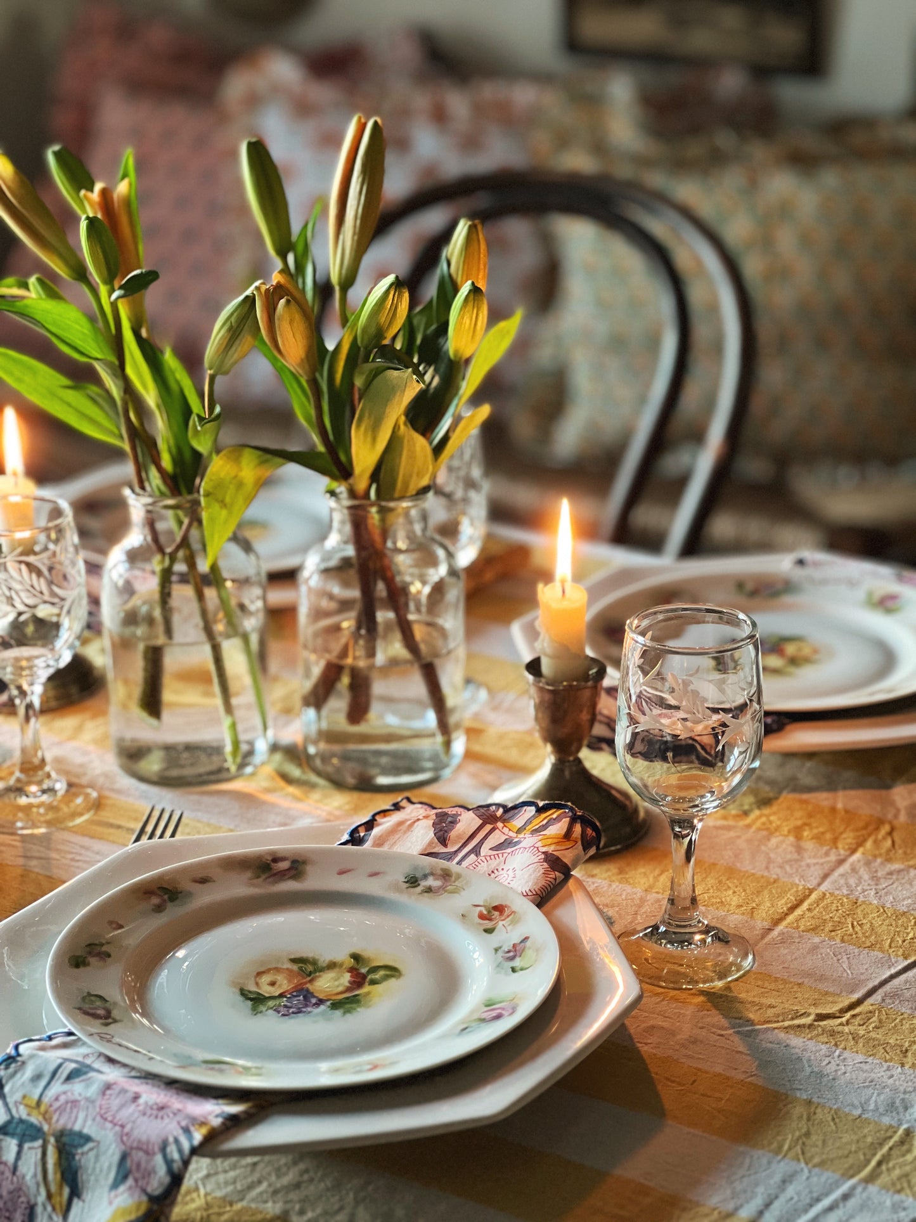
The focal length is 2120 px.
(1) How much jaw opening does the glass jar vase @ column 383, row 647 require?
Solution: about 8.0 cm
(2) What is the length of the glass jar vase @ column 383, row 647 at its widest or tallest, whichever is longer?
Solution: about 14.2 cm
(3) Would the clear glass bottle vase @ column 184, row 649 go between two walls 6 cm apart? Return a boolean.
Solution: false
